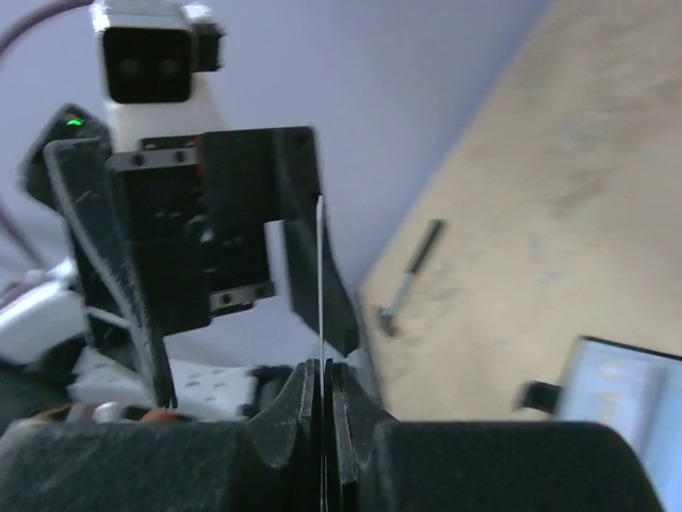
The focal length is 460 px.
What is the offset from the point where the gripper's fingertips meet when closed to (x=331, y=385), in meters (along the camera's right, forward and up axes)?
(0.003, -0.036, 0.007)

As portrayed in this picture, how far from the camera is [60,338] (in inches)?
17.23

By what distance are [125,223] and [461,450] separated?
8.03 inches

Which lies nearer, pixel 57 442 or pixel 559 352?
pixel 57 442

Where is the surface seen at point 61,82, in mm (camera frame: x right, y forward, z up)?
(-384, 622, 237)

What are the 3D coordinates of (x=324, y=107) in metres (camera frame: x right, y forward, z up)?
(-0.025, 0.679, 0.217)

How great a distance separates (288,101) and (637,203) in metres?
0.474

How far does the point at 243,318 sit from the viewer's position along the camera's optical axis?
0.873 m

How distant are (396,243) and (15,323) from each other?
0.508 meters

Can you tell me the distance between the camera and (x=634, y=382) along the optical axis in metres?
0.292

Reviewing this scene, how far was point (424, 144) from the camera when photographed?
2.338 feet

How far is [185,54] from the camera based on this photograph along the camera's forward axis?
0.222m

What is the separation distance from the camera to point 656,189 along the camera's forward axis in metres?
0.350

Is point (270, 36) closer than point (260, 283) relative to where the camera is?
No

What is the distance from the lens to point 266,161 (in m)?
0.250

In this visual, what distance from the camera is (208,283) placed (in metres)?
0.249

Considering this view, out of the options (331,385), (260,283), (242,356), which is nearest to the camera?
(331,385)

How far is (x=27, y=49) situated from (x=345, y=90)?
1.412ft

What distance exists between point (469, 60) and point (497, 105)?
3.37 inches

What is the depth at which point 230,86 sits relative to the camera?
656 mm

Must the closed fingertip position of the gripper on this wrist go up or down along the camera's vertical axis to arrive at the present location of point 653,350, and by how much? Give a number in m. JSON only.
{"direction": "down", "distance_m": 0.024}

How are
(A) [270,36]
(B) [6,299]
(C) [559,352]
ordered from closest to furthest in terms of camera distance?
1. (C) [559,352]
2. (B) [6,299]
3. (A) [270,36]

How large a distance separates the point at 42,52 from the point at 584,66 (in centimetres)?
66.8

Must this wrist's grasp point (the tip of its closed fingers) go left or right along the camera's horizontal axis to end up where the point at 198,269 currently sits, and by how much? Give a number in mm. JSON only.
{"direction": "left", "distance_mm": 70}

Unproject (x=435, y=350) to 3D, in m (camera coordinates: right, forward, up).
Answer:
(0.105, 0.522, -0.106)

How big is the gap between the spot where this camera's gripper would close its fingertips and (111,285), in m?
0.110

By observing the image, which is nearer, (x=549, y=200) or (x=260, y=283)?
(x=260, y=283)
